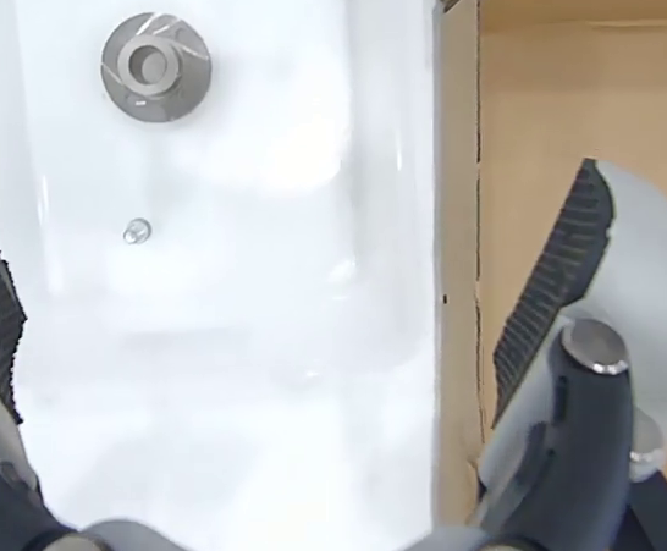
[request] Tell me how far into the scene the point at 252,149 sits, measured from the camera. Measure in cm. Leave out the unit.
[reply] 30.8
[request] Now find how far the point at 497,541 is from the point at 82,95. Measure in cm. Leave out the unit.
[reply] 30.1
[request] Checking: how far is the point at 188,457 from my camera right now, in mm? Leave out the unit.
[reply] 345
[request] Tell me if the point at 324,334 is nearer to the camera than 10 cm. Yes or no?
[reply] No.
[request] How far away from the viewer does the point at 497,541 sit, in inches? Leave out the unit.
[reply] 2.6
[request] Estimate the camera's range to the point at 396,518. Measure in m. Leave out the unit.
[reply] 0.362
